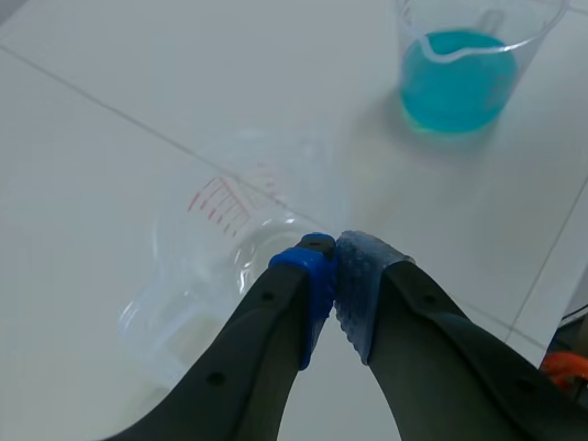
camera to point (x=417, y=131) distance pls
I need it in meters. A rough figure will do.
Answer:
about 0.31 meters
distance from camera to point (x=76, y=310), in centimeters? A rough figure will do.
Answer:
about 29 centimeters
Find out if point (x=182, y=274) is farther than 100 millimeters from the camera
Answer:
yes
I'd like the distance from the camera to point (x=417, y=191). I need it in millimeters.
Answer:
about 292 millimeters
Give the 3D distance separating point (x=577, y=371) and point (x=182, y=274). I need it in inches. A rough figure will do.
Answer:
about 15 inches
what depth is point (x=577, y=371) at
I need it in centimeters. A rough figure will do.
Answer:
about 41 centimeters
